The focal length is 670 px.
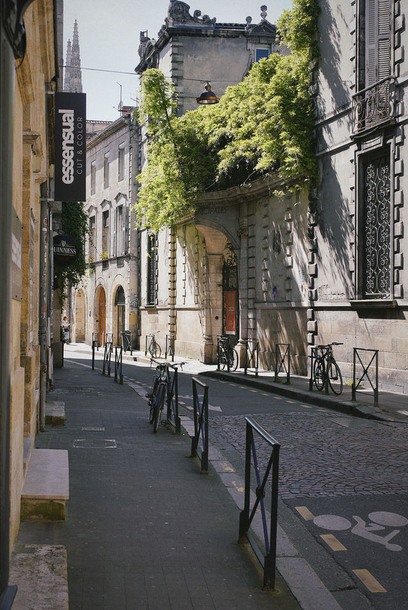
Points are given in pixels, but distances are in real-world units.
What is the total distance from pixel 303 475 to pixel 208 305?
18.2 metres

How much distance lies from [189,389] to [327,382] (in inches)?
134

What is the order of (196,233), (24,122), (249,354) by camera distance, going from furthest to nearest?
(196,233) → (249,354) → (24,122)

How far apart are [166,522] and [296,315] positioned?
13979 millimetres

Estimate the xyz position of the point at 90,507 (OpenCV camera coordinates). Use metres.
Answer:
(-0.99, 1.76, 5.86)

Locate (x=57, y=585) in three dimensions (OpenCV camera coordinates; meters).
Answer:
(-0.79, 1.51, 3.64)

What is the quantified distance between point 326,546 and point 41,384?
5242mm

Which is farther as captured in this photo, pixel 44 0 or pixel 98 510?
pixel 44 0

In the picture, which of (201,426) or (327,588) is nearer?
(327,588)

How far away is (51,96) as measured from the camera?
12414 mm

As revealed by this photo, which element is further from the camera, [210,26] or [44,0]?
[210,26]

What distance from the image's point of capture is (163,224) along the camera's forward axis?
2473 cm

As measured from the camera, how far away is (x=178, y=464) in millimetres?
7695

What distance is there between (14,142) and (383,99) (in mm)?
12257

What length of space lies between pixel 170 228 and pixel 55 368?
8.99 metres

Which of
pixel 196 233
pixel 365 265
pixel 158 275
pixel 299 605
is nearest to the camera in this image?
pixel 299 605

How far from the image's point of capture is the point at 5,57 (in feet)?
7.75

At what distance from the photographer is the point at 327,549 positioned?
5145 millimetres

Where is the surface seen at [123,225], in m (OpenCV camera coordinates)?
(-4.63, -4.58, 38.78)

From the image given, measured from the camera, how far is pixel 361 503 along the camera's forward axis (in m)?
6.25

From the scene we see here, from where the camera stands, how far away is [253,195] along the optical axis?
2194 centimetres

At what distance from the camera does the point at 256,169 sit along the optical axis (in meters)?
19.7

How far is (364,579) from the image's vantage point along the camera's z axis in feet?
14.9
